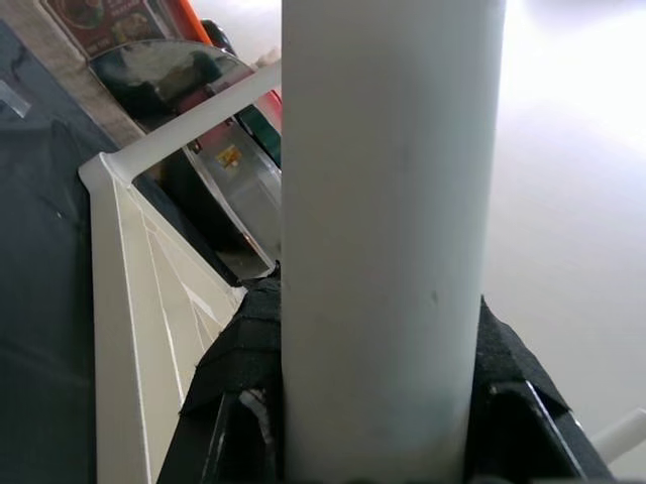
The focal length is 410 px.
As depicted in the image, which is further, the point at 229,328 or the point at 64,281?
the point at 64,281

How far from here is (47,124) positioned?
1.647 feet

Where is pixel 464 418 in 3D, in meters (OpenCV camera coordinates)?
(0.021, 0.026, 0.062)

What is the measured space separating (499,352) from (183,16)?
45.66 inches

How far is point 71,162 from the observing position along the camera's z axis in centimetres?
51.0

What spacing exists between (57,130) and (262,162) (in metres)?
0.46

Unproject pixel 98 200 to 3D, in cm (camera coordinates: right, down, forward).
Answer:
(-28.2, -5.3, 50.2)

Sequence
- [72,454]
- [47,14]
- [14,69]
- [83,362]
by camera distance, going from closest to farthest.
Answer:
[72,454] → [83,362] → [14,69] → [47,14]

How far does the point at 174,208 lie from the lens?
82.2 centimetres

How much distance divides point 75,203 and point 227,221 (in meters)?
0.44

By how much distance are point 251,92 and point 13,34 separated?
36.6 cm

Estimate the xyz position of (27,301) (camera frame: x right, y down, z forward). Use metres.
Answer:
(-0.209, 0.041, 0.285)

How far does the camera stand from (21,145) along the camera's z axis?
0.41 m

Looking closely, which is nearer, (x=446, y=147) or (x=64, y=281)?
(x=446, y=147)

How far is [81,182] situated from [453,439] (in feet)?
1.85

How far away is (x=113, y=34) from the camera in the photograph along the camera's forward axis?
95.2 centimetres

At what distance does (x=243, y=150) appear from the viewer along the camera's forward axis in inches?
38.56

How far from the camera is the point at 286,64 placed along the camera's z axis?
6.1cm

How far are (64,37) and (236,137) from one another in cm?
42.1

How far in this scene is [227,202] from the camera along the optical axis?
911mm

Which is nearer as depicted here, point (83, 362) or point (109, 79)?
point (83, 362)

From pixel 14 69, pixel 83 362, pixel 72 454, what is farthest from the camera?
pixel 14 69

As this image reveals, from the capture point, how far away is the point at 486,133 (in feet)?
0.19
